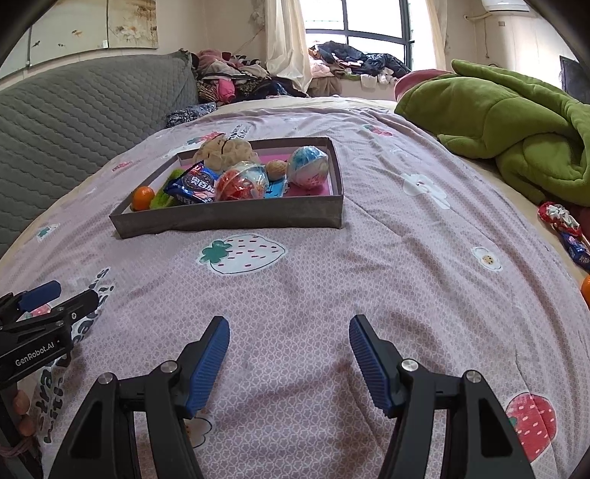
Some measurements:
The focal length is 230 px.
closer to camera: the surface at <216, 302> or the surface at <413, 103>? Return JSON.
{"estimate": "surface at <216, 302>"}

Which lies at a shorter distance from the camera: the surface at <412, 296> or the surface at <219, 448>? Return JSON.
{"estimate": "surface at <219, 448>"}

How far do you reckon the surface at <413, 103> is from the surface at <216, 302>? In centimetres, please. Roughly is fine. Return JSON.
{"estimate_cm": 78}

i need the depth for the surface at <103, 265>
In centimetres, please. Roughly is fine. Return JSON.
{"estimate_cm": 21}

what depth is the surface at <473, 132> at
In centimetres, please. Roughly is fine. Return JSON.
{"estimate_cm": 41}

